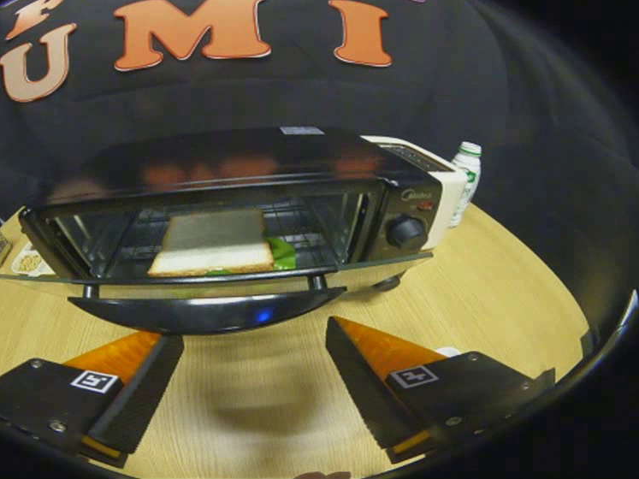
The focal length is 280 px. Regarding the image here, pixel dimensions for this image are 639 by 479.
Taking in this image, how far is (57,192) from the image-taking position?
0.17m

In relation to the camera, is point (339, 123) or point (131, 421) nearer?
point (131, 421)

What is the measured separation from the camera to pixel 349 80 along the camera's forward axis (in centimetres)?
58.7

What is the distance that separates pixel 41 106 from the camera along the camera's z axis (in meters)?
0.38

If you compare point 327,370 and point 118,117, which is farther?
point 118,117

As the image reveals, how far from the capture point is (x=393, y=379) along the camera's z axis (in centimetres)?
8.6

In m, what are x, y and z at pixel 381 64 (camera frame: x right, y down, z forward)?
(0.193, -0.498, 0.571)

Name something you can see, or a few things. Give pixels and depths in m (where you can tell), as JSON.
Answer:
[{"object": "black toaster oven", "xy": [245, 167]}, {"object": "round wooden table", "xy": [494, 294]}, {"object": "white appliance", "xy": [434, 175]}, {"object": "flat packet", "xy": [30, 262], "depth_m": 0.299}, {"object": "curved black handle", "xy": [207, 312]}, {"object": "sandwich", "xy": [214, 245]}]

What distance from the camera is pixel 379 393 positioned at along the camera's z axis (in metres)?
0.09

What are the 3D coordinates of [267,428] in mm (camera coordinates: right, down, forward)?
(-34, 204, 201)

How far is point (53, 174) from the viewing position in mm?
528

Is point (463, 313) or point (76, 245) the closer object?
point (76, 245)

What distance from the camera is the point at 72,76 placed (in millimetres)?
369

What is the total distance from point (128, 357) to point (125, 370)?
12 mm

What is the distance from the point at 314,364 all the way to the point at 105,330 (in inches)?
10.05

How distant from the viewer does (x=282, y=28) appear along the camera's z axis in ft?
1.50

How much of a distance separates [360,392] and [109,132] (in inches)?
31.12

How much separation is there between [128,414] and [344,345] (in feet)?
0.34
